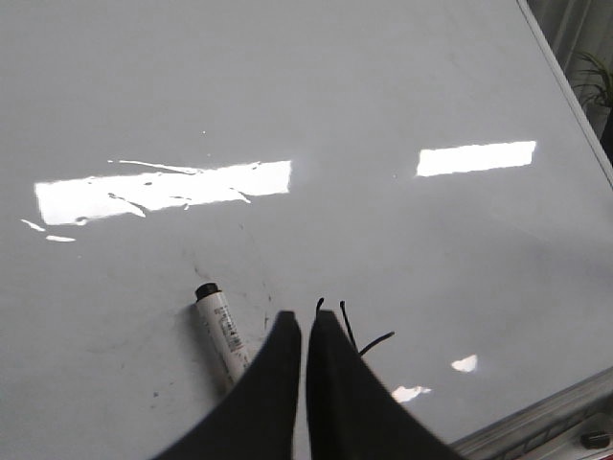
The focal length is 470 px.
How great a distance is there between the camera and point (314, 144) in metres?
0.366

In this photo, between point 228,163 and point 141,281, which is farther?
point 228,163

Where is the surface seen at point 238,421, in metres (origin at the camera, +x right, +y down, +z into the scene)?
(-0.010, 0.031, 0.069)

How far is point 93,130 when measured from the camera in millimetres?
291

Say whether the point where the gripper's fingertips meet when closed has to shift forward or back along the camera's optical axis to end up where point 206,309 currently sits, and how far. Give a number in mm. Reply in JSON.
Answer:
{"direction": "forward", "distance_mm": 147}

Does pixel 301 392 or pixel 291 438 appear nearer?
pixel 291 438

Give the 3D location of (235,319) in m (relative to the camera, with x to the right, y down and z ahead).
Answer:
(-0.044, 0.066, 0.288)

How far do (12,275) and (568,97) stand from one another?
58.7cm

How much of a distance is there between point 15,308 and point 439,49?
0.426 m

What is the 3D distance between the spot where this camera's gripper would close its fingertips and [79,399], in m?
0.177

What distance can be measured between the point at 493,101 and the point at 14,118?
426mm

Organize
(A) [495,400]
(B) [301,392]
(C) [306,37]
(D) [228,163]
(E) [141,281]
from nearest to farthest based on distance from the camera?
(B) [301,392]
(E) [141,281]
(D) [228,163]
(A) [495,400]
(C) [306,37]

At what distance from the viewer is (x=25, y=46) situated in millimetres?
289

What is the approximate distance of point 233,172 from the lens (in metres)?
0.324

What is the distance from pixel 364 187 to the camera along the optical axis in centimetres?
37.3

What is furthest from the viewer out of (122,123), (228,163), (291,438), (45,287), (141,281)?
(228,163)

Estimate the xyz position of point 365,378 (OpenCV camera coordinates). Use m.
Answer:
(0.010, 0.029, 0.083)

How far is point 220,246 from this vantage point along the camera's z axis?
0.987ft

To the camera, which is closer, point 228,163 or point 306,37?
point 228,163

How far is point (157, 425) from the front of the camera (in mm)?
249

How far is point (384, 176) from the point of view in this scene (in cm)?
38.7

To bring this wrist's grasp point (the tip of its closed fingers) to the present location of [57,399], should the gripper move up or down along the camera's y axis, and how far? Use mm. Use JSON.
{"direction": "down", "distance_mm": 59}

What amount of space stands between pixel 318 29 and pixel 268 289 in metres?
0.237

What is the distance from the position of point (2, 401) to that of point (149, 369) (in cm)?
6.7

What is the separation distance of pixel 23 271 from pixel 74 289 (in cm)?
2.6

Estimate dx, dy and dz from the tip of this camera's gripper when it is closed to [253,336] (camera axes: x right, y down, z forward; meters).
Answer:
(-0.032, 0.044, 0.173)

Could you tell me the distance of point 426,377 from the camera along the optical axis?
33.4 centimetres
